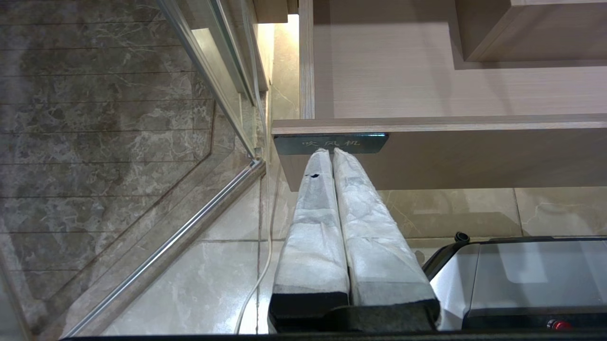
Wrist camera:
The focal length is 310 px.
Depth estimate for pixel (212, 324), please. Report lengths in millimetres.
about 589 millimetres
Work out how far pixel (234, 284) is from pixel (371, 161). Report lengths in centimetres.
about 42.0 centimetres
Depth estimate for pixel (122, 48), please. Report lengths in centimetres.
about 73.6 centimetres
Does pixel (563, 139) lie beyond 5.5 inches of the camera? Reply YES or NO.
YES
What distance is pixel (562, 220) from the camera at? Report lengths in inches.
about 25.3 inches
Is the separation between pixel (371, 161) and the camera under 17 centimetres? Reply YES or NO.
NO
